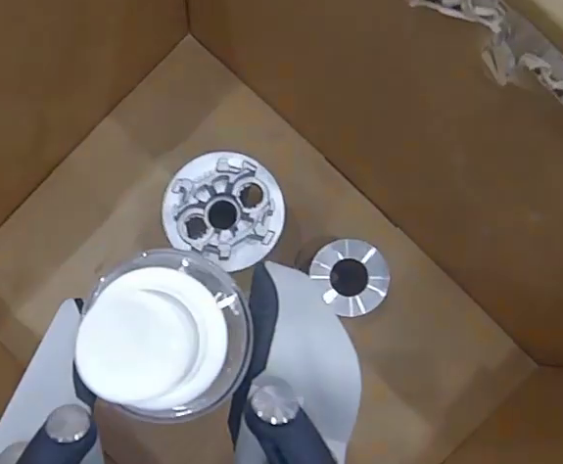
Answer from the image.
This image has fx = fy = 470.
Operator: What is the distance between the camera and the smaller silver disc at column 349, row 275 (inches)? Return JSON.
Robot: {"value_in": 9.4}
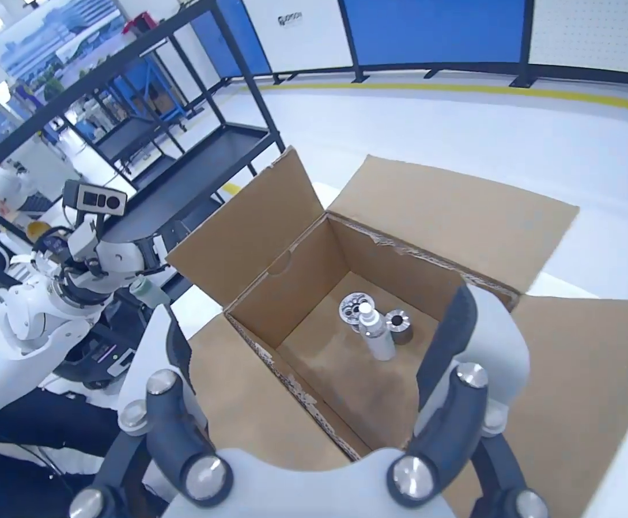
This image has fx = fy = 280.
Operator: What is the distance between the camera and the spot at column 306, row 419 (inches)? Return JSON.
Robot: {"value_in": 10.5}
